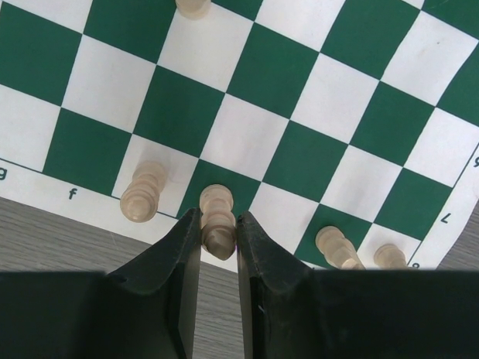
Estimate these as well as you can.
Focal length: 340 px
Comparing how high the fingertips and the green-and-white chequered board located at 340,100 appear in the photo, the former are lower.
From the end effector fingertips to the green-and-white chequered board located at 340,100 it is 0.093 meters.
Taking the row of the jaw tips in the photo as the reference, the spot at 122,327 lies below it.
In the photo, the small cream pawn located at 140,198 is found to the left of the gripper.
